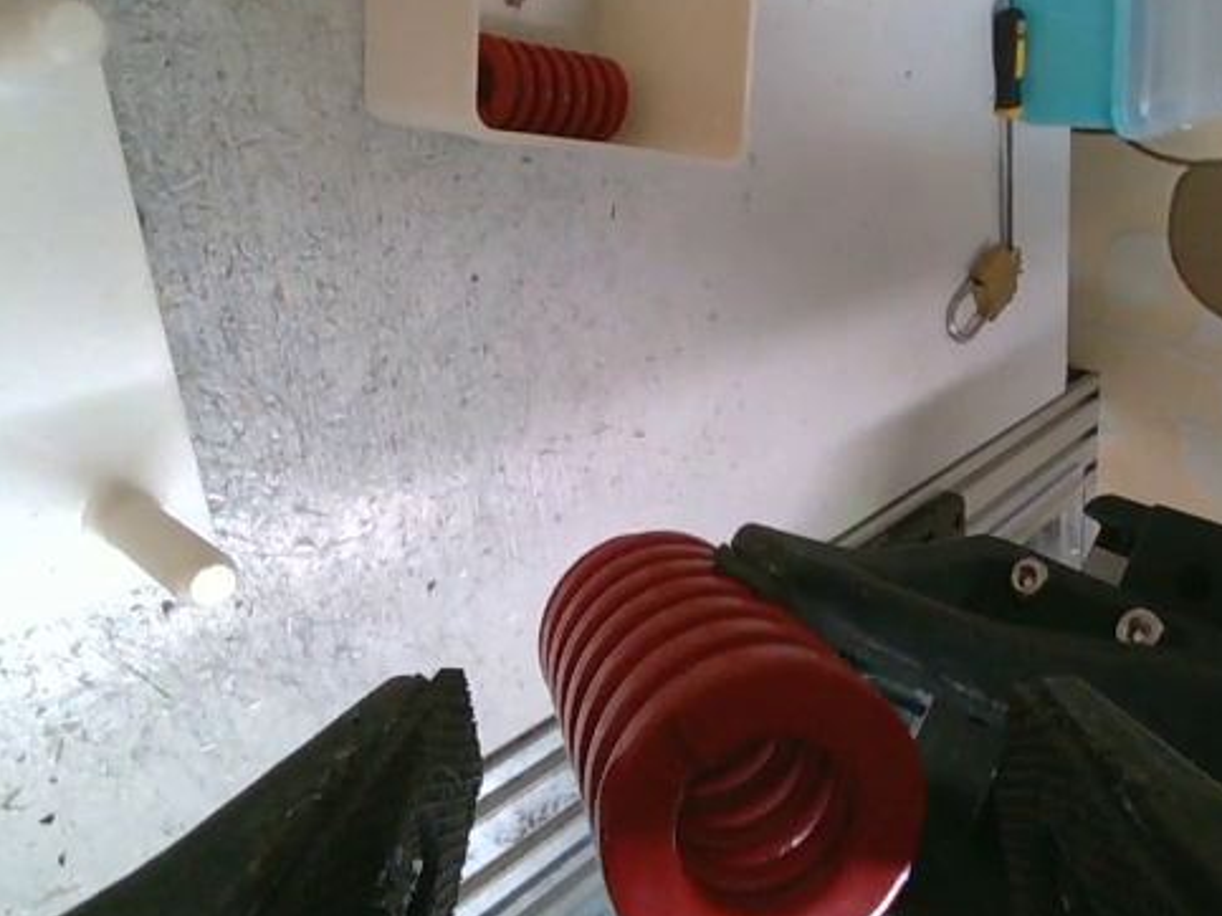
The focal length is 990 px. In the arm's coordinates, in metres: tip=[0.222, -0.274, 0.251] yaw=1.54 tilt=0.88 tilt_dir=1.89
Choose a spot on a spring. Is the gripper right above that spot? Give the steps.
Spring: at (537, 89)
Spot straight below the gripper: (749, 733)
Offset right in the image ≈ 0.134 m (measured in the arm's xy plane; from this camera angle, the point appears left of the landing spot)
Offset up in the image ≈ 0.088 m
Image right, in the arm's axes = (cos(yaw), sin(yaw)) = (cos(1.54), sin(1.54)) = (0.031, 1.000)
Image up, in the arm's axes = (-sin(yaw), cos(yaw)) = (-1.000, 0.031)
Move = offset right * image right + offset up * image up = 0.134 * (0.031, 1.000) + 0.088 * (-1.000, 0.031) = (-0.084, 0.137) m
New position = tip + move = (0.222, -0.274) + (-0.084, 0.137) = (0.138, -0.137) m
Length of the move = sqrt((-0.084)^2 + 0.137^2) = 0.161 m
Lined up (within 0.02 m)? 0.161 >= 0.02, so no
